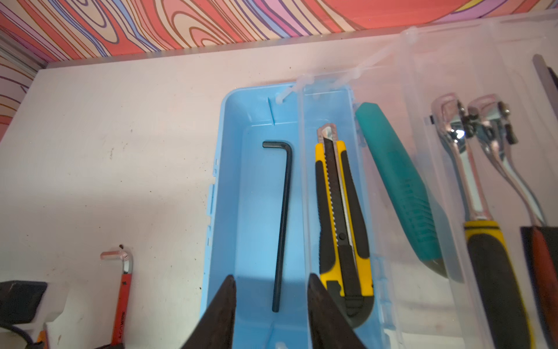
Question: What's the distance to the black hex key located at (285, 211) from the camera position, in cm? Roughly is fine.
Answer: Estimated at 26cm.

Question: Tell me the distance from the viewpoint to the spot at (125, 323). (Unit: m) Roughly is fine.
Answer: 0.26m.

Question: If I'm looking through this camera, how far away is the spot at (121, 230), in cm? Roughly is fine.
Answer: Maybe 30cm.

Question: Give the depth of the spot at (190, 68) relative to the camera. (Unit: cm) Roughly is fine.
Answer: Close to 38cm.

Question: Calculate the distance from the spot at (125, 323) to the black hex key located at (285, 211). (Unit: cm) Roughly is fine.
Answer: Approximately 25cm.

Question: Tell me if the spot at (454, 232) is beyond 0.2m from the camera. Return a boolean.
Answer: False

